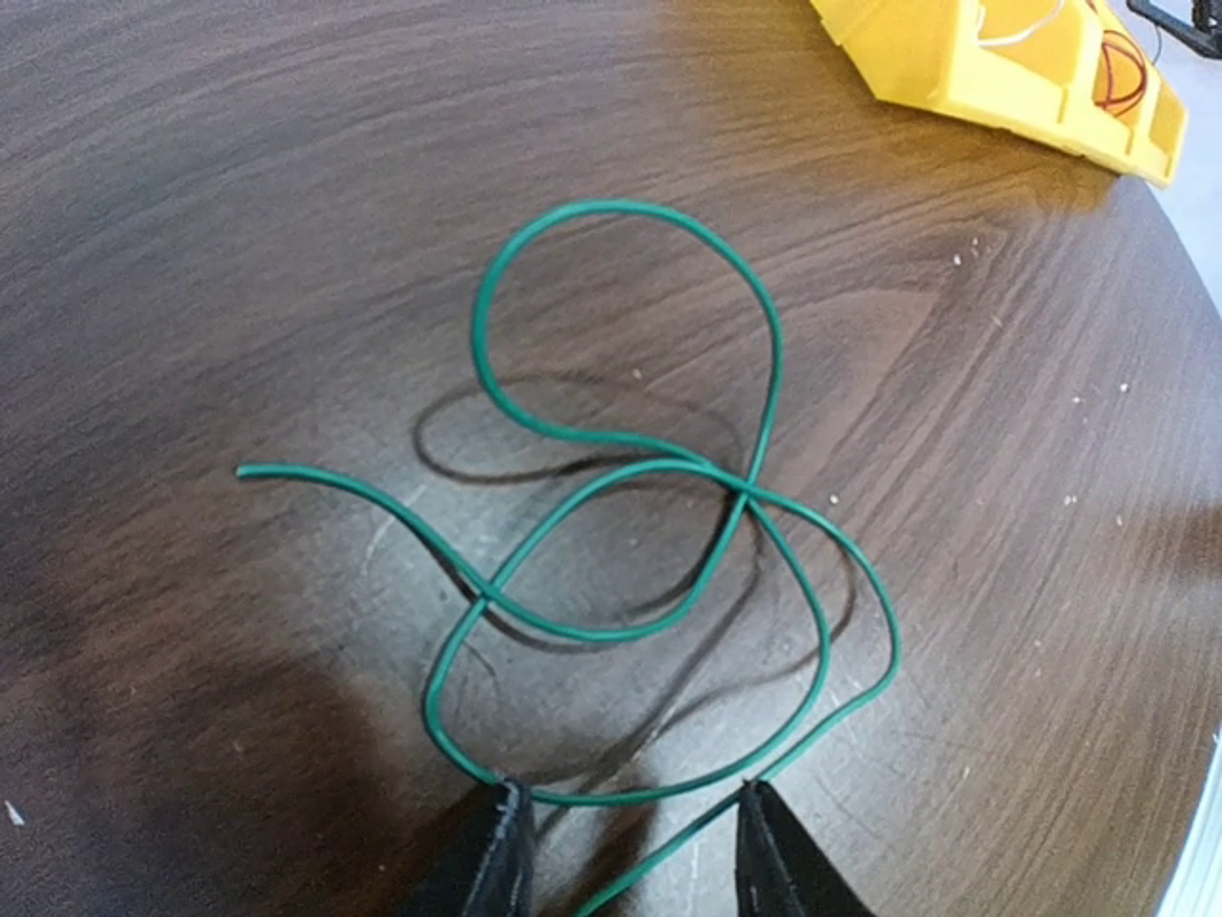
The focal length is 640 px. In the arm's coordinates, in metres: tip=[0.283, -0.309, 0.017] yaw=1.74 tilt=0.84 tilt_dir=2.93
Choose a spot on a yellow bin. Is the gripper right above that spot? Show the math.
Yellow bin: pixel (923, 52)
Going straight down, the gripper lands at: (610, 800)
Error right in the image ≈ 0.098 m
Error up in the image ≈ 0.220 m
Image right, in the arm's axes = (cos(yaw), sin(yaw)) = (cos(1.74), sin(1.74)) = (-0.168, 0.986)
Image up, in the arm's axes = (-sin(yaw), cos(yaw)) = (-0.986, -0.168)
Move = error right * image right + error up * image up = 0.098 * (-0.168, 0.986) + 0.220 * (-0.986, -0.168) = (-0.233, 0.060) m
Target = tip + move = (0.283, -0.309) + (-0.233, 0.060) = (0.050, -0.249) m
Distance to move = sqrt((-0.233)^2 + 0.060^2) = 0.241 m
Lined up (within 0.02 m)? 0.241 >= 0.02, so no
